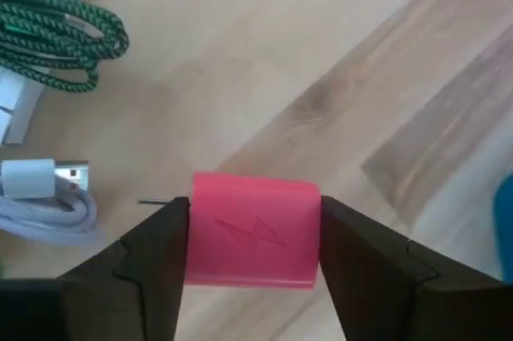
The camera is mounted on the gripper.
Input: What movement along the gripper's own three axes takes its tips to the small red-pink block @ <252, 230>?
Output: Left by 0.0 inches, down by 0.0 inches, back by 0.4 inches.
